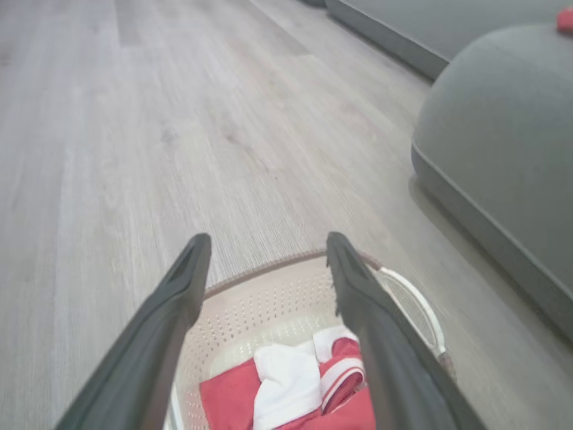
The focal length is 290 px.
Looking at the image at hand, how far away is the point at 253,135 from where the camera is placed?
0.835m

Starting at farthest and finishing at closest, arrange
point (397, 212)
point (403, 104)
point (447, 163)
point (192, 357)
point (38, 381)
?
1. point (403, 104)
2. point (397, 212)
3. point (447, 163)
4. point (38, 381)
5. point (192, 357)

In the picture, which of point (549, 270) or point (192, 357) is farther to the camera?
point (549, 270)

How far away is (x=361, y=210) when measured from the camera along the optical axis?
2.207ft

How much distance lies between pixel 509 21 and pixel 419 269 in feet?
2.445

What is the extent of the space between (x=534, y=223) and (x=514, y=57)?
25.8 centimetres

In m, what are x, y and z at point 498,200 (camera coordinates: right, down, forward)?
(0.356, -0.025, 0.491)

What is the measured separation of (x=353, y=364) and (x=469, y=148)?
0.413 m

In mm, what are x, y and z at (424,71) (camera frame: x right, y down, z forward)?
(517, -540, 1081)

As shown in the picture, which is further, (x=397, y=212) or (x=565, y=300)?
(x=397, y=212)

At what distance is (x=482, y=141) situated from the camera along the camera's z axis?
0.488 m

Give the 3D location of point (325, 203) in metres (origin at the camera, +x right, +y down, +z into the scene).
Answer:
(0.089, -0.028, 0.681)

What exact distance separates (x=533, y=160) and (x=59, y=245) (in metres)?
0.854

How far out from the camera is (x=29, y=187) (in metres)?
0.663

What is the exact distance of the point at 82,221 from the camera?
61.0 centimetres

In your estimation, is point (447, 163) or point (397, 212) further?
point (397, 212)

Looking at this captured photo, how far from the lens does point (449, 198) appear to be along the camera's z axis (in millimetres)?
596

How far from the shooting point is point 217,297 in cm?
37.1

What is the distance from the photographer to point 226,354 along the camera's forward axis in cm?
44.0

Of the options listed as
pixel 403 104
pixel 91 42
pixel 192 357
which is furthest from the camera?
pixel 91 42

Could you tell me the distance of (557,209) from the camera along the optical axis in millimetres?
415

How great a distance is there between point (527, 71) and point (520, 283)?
0.352 meters

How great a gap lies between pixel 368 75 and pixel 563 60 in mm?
790
